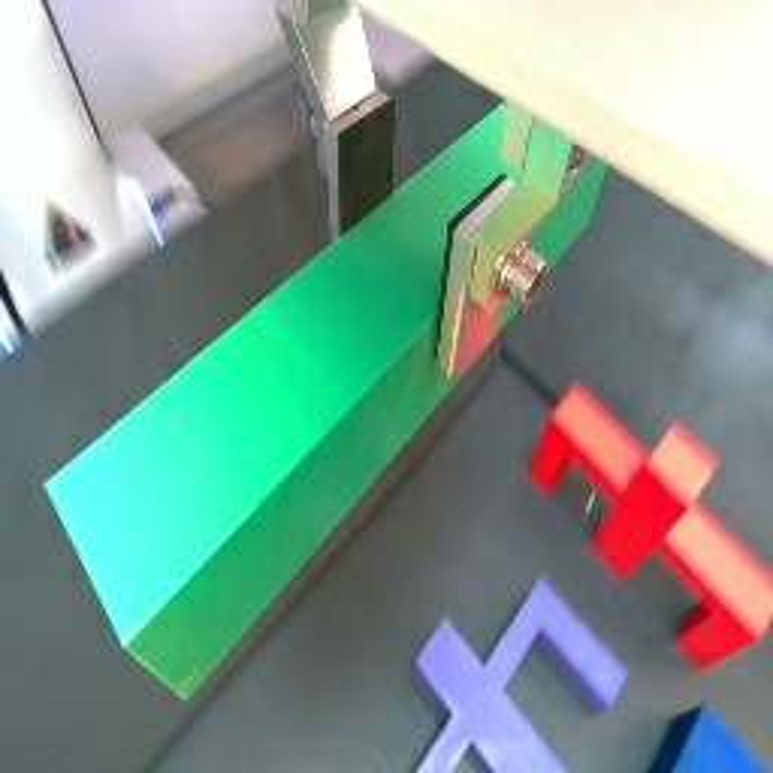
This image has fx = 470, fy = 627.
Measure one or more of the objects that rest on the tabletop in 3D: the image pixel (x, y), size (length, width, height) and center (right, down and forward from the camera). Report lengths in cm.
- red plastic block: [680, 466]; [3.6, 3.2, 10.1]; [18.0, 6.6, 33.0] cm

